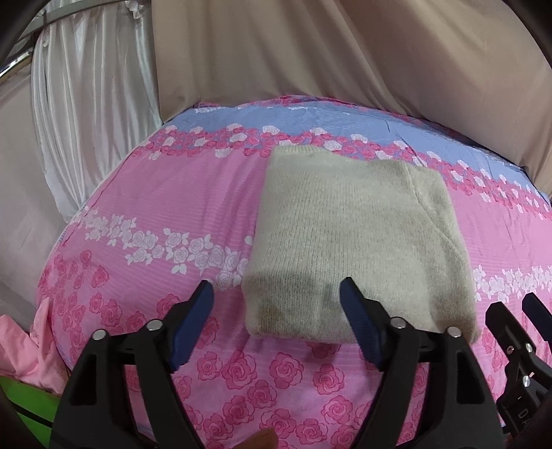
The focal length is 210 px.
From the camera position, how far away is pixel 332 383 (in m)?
0.144

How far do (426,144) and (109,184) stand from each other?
2.327 ft

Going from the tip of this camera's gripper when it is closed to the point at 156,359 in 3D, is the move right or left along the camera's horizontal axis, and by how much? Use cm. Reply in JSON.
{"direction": "left", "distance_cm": 3.7}

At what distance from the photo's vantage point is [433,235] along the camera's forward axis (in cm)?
16.3

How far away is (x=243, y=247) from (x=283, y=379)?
0.145 metres

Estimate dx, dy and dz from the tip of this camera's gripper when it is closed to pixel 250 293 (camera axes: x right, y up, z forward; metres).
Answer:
(-0.018, -0.017, 0.023)

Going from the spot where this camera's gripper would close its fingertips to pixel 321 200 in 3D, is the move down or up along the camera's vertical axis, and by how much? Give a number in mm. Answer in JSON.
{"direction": "up", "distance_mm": 57}

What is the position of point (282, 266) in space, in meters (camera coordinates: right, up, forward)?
(0.005, -0.030, 0.153)

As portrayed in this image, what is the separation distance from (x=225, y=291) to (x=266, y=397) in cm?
11.3

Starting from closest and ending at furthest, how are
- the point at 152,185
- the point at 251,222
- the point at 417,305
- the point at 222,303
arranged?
the point at 417,305, the point at 222,303, the point at 251,222, the point at 152,185

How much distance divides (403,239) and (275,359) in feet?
0.506

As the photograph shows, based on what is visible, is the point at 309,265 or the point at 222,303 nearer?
the point at 309,265

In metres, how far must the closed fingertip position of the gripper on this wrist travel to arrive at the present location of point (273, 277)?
0.020

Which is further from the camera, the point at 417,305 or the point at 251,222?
the point at 251,222

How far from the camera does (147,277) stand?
0.213m

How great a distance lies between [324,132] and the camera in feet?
1.290

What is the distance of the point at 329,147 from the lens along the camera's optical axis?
359mm

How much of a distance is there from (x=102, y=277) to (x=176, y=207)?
149 millimetres

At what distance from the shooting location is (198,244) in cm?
24.0

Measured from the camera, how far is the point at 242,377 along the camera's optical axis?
0.150m

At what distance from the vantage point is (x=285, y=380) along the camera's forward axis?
148 mm

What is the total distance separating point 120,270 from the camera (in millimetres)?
217

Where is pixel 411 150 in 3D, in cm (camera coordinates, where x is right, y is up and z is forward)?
(28.8, 15.8, 36.7)

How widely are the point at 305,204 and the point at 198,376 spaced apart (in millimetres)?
189

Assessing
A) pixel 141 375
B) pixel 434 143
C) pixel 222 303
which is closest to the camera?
pixel 141 375

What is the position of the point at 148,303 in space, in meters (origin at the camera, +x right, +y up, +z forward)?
(-0.139, -0.087, 0.192)
